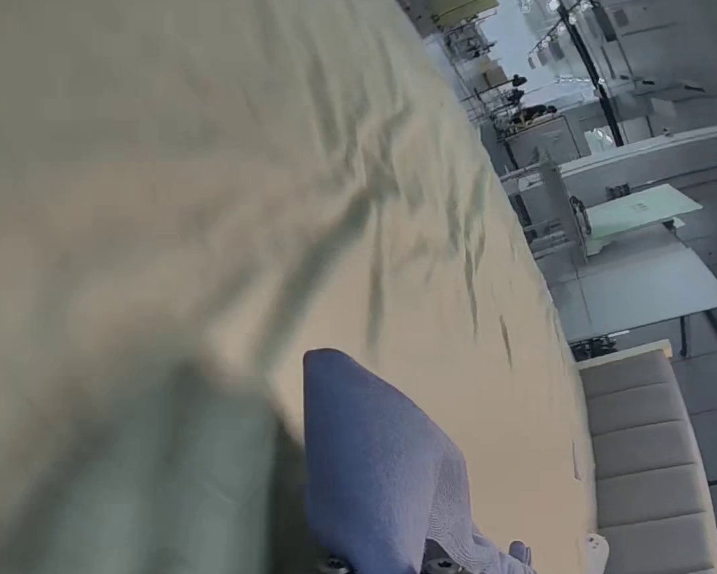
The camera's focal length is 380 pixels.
Depth-wise, the surface at column 699, row 283 or the surface at column 666, row 199: which comes first?
(a) the surface at column 699, row 283
(b) the surface at column 666, row 199
=> a
Depth-wise, the surface at column 291, row 211 or the surface at column 693, row 172: which comes first?
(a) the surface at column 693, row 172
(b) the surface at column 291, row 211
=> b
Depth-wise, the surface at column 161, row 103 or the surface at column 665, row 159: which comes first?
(a) the surface at column 665, row 159
(b) the surface at column 161, row 103
=> b
